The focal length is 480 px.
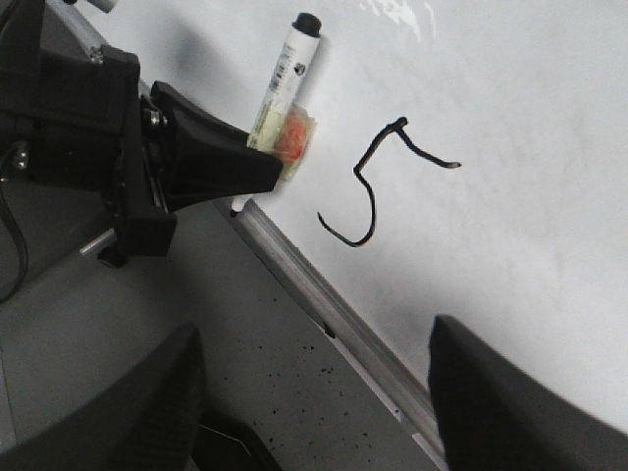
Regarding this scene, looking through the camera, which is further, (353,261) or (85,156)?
(353,261)

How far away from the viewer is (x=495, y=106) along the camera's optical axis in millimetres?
218

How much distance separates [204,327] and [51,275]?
1.618ft

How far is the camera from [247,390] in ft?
3.756

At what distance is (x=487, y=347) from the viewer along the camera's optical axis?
3.75 inches

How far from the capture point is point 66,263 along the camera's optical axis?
134.9cm

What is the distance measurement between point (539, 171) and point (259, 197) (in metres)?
0.174

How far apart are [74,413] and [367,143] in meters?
0.211

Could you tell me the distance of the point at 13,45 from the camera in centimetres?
20.0

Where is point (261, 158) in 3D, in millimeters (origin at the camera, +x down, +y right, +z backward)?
(-37, -32, -270)

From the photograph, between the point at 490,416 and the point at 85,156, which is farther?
the point at 85,156

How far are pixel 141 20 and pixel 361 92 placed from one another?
0.699 feet

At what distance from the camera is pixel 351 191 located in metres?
0.274

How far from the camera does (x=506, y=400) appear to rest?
78 mm

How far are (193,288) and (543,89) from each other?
3.963ft

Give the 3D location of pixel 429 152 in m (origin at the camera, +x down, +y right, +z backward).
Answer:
(-0.036, 0.056, -0.241)

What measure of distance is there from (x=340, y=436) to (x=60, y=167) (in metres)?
1.003

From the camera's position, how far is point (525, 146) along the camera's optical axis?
213 millimetres

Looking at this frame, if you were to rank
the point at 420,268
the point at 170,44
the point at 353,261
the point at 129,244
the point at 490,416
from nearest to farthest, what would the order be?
the point at 490,416
the point at 129,244
the point at 420,268
the point at 353,261
the point at 170,44

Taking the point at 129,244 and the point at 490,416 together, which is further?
the point at 129,244

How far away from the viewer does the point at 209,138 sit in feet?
0.824

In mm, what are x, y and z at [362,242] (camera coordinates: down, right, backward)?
(10, 26, -275)

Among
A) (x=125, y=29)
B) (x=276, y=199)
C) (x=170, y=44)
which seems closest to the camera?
(x=276, y=199)
